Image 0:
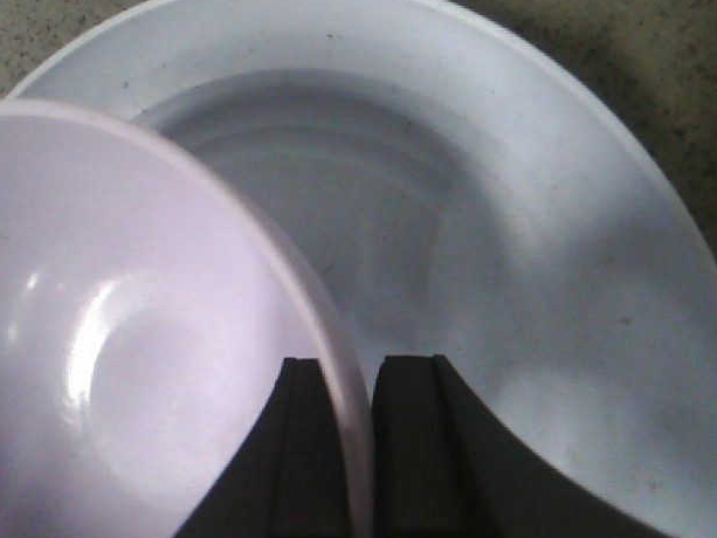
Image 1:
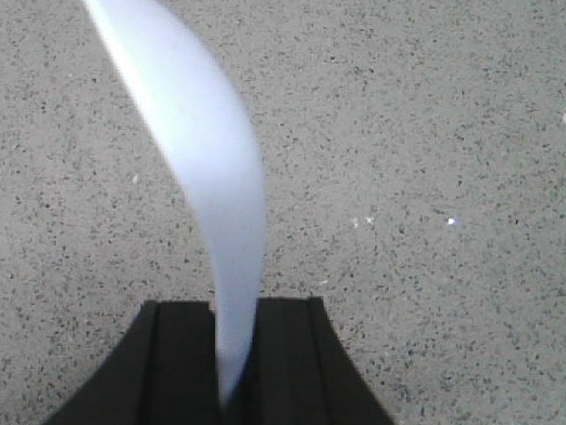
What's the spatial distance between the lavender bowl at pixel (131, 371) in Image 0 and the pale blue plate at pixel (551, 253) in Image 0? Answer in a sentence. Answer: Between the lavender bowl at pixel (131, 371) in Image 0 and the pale blue plate at pixel (551, 253) in Image 0, the distance is 0.114 meters.
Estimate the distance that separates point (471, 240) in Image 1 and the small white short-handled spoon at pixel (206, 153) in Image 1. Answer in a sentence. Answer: distance from point (471, 240) in Image 1 to the small white short-handled spoon at pixel (206, 153) in Image 1 is roughly 0.272 meters
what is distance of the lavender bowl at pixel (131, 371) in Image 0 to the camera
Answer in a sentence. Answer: From where the picture was taken, the lavender bowl at pixel (131, 371) in Image 0 is about 0.161 meters away.
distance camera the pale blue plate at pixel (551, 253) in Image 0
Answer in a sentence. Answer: The pale blue plate at pixel (551, 253) in Image 0 sits 0.136 meters from the camera.
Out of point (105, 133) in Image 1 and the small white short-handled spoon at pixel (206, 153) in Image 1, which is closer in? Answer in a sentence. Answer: For point (105, 133) in Image 1 versus the small white short-handled spoon at pixel (206, 153) in Image 1, closer to the camera is the small white short-handled spoon at pixel (206, 153) in Image 1.
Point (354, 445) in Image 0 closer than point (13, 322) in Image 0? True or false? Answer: true
